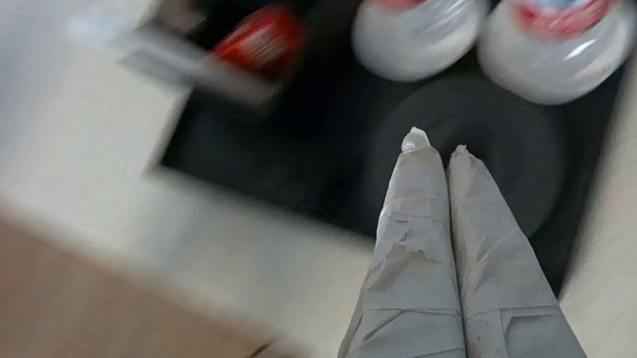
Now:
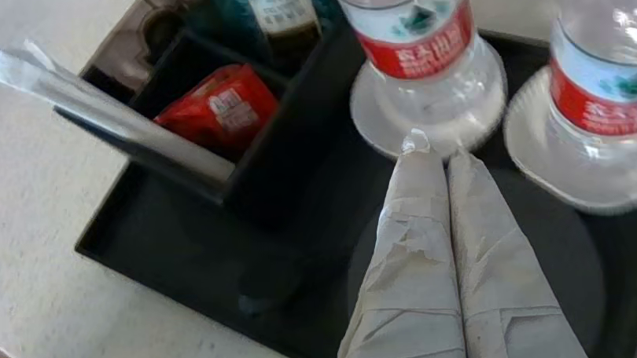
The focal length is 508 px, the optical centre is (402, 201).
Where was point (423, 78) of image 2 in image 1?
[411, 8]
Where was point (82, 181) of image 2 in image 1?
[150, 115]
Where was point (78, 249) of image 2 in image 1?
[157, 166]
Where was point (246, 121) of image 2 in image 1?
[278, 52]
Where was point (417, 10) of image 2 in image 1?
out of view
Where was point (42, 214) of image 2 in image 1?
[122, 144]
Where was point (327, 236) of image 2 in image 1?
[349, 140]
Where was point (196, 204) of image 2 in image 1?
[244, 124]
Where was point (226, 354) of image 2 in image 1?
[280, 236]
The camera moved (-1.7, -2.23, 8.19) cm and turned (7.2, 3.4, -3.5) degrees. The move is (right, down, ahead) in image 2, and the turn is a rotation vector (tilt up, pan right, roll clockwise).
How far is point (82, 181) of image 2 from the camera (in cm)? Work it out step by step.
Same point in image 1: (150, 115)
Lens distortion: small
Corrected for the turn = (150, 115) rotated by (-7.2, -3.4, 3.5) degrees = (119, 162)
Disparity in x = 119 − 82 = 37 px
Pixels from centre = 119 − 402 = -283 px
Depth = (focal length × move right − pixels from centre × move ahead) ÷ disparity = (508 × (-1.7) − (-283) × 8.19) ÷ 37 = (-863.6 − (-2317.77)) ÷ 37 = 1454.17 ÷ 37 = 39.3 cm
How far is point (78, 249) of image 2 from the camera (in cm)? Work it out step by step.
Same point in image 1: (157, 166)
Lens distortion: small
Corrected for the turn = (157, 166) rotated by (-7.2, -3.4, 3.5) degrees = (120, 214)
Disparity in x = 120 − 78 = 42 px
Pixels from centre = 120 − 402 = -282 px
Depth = (focal length × move right − pixels from centre × move ahead) ÷ disparity = (508 × (-1.7) − (-282) × 8.19) ÷ 42 = (-863.6 − (-2309.58)) ÷ 42 = 1445.98 ÷ 42 = 34.4 cm
